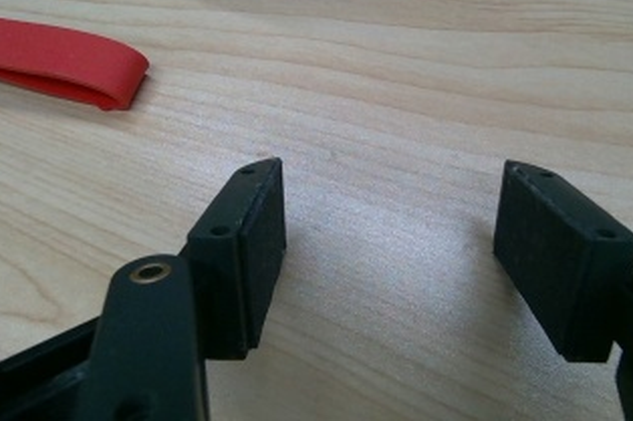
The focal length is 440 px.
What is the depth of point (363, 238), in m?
0.11
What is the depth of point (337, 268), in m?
0.11
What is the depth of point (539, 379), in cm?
9.4
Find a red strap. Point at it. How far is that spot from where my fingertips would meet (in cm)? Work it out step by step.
Where the fingertips would meet: pixel (390, 204), depth ≈ 11.2 cm
Red strap: pixel (63, 63), depth ≈ 12.0 cm
Forward = object depth − fingertip depth = 12.0 − 11.2 = 0.8 cm
Right of the fingertips ≈ -8.9 cm
Down from the fingertips ≈ -3.8 cm
Straight-line distance = √(forward² + right² + down²) = √(0.8² + (-8.9)² + (-3.8)²) = 9.7 cm
